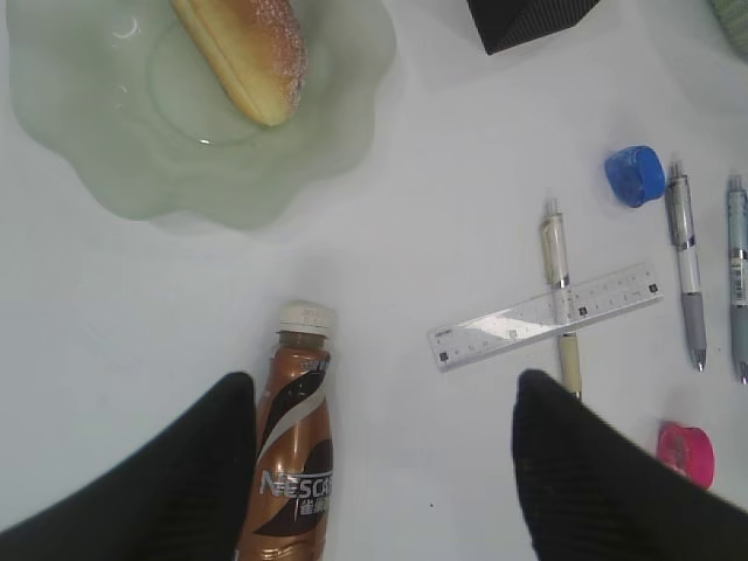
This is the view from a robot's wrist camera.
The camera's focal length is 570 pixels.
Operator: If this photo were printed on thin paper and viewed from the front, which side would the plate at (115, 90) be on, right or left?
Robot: left
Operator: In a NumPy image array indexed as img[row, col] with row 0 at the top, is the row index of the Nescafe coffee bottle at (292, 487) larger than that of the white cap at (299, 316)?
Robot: yes
